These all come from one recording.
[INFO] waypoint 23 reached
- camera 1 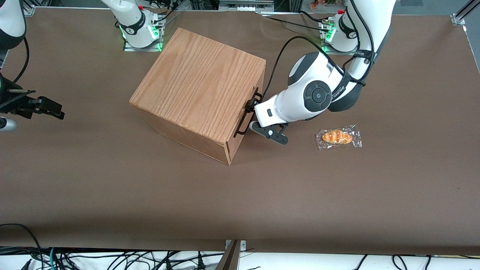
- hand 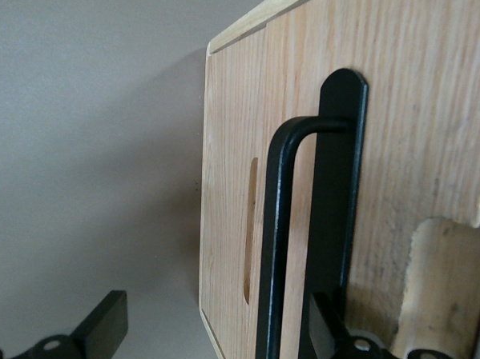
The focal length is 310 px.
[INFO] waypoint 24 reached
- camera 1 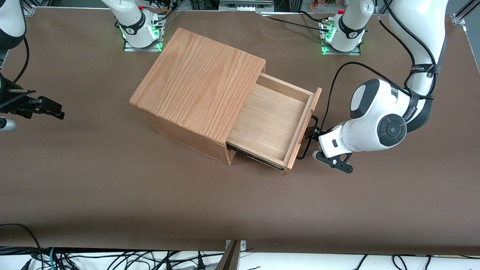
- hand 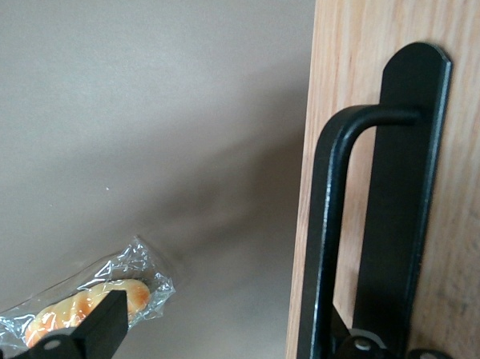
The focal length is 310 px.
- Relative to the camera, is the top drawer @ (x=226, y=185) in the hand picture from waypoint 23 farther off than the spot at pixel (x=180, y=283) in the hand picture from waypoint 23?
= No.
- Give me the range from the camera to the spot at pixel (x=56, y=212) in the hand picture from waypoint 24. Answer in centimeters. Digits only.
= 32.0
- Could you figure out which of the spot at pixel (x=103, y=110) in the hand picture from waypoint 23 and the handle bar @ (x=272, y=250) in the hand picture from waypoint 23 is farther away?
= spot at pixel (x=103, y=110) in the hand picture from waypoint 23
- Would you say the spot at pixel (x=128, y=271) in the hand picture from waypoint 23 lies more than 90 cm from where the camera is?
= No.
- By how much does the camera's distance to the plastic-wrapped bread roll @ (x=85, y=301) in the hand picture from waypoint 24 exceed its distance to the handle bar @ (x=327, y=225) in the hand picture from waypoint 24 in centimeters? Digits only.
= 22.7
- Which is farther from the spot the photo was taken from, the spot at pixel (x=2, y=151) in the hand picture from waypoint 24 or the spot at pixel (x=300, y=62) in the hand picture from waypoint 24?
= spot at pixel (x=300, y=62) in the hand picture from waypoint 24
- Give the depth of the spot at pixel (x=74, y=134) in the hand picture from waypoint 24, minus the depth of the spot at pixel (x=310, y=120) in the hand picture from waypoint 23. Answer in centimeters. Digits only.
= 18.2
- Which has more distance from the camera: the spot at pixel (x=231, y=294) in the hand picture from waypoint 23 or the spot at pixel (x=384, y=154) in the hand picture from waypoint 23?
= spot at pixel (x=231, y=294) in the hand picture from waypoint 23
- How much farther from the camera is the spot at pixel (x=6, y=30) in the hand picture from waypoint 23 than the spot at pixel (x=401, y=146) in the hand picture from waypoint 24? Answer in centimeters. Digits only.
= 17.0
